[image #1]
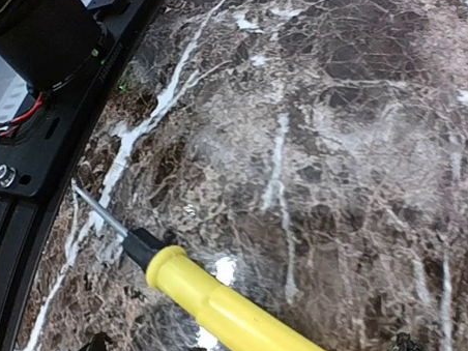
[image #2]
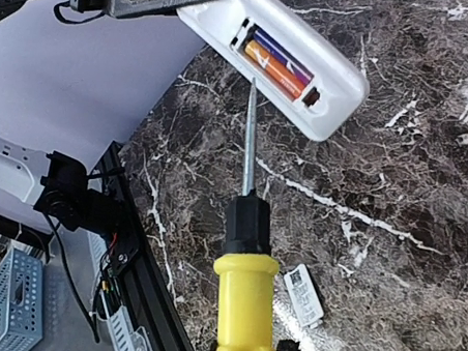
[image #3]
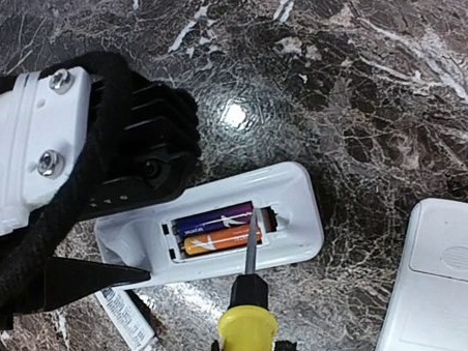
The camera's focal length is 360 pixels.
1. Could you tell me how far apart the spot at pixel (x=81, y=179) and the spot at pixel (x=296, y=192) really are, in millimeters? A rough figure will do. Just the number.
121
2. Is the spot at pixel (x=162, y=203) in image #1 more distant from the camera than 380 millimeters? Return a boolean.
false
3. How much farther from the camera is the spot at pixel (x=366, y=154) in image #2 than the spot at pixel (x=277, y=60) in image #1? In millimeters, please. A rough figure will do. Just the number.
137
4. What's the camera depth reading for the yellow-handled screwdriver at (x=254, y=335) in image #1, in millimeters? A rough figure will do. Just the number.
101
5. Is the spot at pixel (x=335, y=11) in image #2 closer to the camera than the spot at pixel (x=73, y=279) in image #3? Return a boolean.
false
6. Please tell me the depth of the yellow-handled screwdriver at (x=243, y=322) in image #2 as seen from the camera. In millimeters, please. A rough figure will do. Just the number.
84
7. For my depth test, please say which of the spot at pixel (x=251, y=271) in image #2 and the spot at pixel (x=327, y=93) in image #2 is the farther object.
spot at pixel (x=327, y=93) in image #2
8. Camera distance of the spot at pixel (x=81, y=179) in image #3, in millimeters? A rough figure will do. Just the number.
61
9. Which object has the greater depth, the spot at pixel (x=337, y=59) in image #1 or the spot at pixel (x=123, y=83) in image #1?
spot at pixel (x=123, y=83) in image #1
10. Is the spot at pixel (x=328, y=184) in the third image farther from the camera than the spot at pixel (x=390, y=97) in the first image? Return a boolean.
true
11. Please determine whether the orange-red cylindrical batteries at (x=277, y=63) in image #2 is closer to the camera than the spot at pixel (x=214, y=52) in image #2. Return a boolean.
true
